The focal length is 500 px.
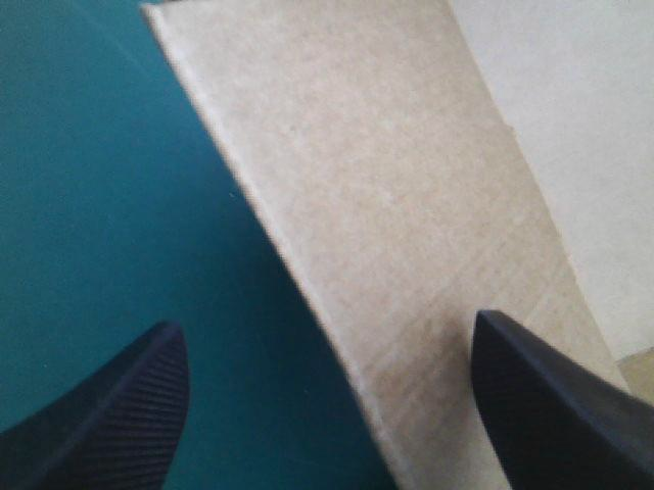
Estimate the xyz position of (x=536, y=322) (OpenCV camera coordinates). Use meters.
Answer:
(0.069, 0.033, 0.166)

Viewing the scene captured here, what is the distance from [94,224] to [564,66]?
0.202 metres

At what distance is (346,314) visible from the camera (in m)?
0.100

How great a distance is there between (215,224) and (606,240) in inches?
6.34

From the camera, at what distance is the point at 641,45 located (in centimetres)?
19.3

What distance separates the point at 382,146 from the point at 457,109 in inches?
2.19

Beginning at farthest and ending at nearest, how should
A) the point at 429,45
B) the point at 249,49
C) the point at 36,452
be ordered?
the point at 429,45, the point at 249,49, the point at 36,452

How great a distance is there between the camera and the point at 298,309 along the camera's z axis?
0.716 ft

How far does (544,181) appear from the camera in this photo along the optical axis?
206 mm

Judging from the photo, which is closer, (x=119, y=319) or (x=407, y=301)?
(x=407, y=301)

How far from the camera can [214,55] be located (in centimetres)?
9.3

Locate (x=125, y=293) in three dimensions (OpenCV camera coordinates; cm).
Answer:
(-8.6, 3.2, 22.2)

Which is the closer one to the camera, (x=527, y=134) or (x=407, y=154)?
(x=407, y=154)

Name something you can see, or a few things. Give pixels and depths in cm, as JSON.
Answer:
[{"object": "wall", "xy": [409, 255], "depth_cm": 12.2}]

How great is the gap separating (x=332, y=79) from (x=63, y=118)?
145mm

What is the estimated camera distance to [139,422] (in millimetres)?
94

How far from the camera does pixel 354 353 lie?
0.098m

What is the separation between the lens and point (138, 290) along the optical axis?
22.1 cm
